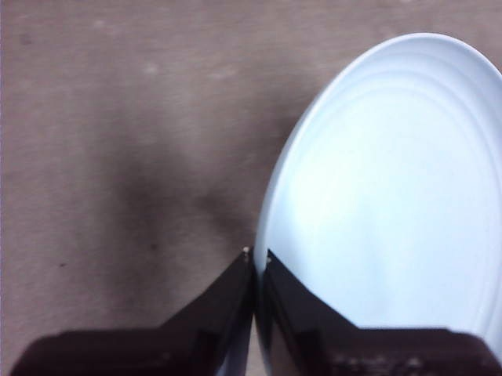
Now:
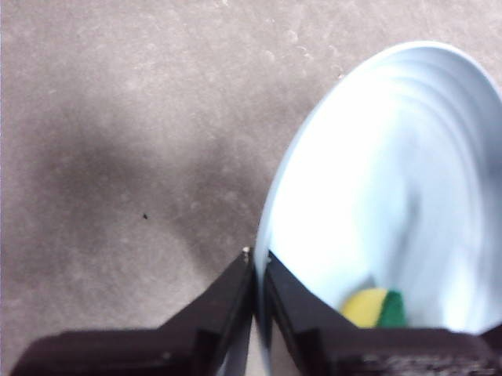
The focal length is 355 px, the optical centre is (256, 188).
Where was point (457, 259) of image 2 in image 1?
out of view
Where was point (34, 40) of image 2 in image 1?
[235, 77]
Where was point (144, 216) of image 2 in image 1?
hidden
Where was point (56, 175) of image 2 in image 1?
[245, 164]
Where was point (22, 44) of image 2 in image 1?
[228, 78]
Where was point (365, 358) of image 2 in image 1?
on the gripper
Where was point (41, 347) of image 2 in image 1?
on the gripper
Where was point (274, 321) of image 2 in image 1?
on the gripper
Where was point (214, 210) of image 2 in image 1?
hidden
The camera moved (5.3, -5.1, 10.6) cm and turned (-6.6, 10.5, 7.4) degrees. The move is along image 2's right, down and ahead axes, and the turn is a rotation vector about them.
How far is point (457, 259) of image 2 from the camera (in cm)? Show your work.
In image 1: out of view, so can't triangulate
Estimated depth ≈ 19.8 cm
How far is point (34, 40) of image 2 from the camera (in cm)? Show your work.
In image 1: (235, 77)
Lens distortion: small
Corrected for the turn = (235, 77) rotated by (6.6, -10.5, -7.4) degrees = (148, 34)
Parallax in x = 148 - 34 = 114 px
Pixels from centre = 148 - 256 = -108 px
Depth = (focal length · move right - pixels from centre · move ahead) / parallax = (355 · 5.3 - (-108) · 10.6) / 114 = (1881.5 - (-1144.8)) / 114 = 3026.3 / 114 = 26.5 cm
